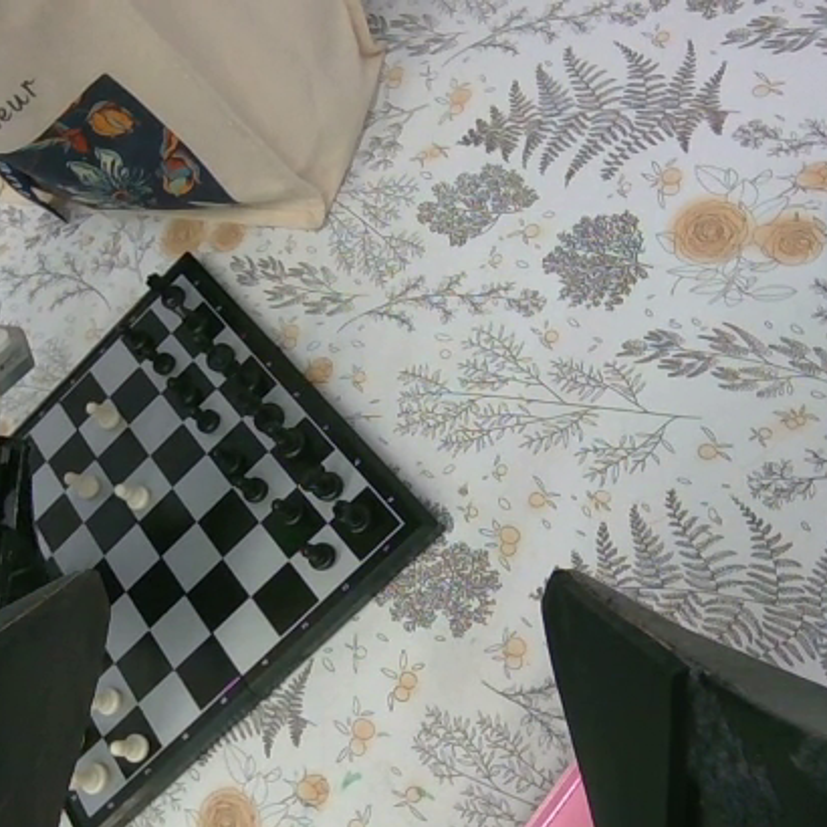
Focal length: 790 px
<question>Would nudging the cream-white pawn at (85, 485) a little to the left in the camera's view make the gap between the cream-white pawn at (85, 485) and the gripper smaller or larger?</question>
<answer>Larger</answer>
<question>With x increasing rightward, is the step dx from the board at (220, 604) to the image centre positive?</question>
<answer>Yes</answer>
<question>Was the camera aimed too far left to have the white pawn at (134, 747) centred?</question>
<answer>No</answer>
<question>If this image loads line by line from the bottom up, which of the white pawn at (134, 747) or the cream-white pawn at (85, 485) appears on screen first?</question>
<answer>The white pawn</answer>
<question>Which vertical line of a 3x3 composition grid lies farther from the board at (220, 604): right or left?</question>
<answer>Right</answer>
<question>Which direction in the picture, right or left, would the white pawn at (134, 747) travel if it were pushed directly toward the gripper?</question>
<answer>Right</answer>
